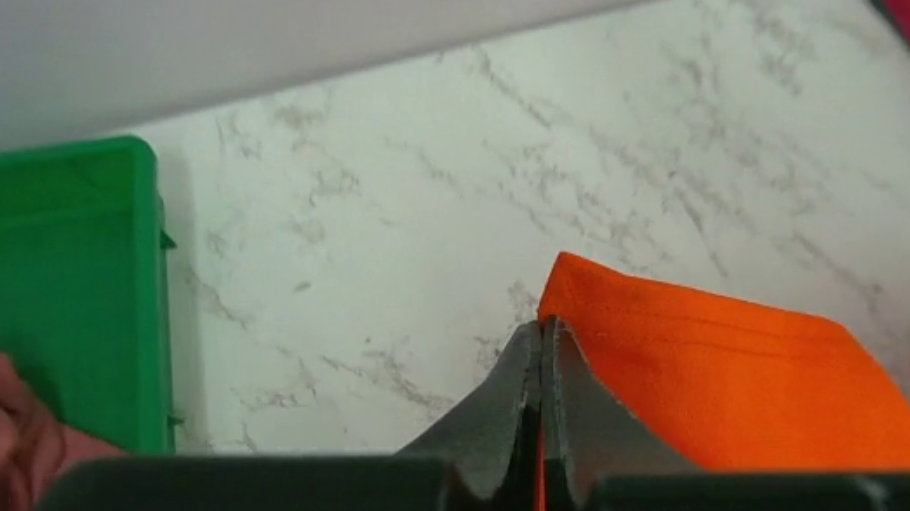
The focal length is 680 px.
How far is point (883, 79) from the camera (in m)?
0.622
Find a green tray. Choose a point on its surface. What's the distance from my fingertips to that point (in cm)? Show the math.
Where the fingertips would meet: at (541, 340), depth ≈ 14.9 cm
Green tray: at (73, 238), depth ≈ 47.0 cm
Ahead = object depth − fingertip depth = 47.0 − 14.9 = 32.1 cm
Right of the fingertips ≈ -32.9 cm
Down from the fingertips ≈ -3.0 cm
Total distance = √(ahead² + right² + down²) = √(32.1² + (-32.9)² + (-3.0)²) = 46.1 cm
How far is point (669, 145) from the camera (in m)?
0.564
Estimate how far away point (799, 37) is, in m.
0.632
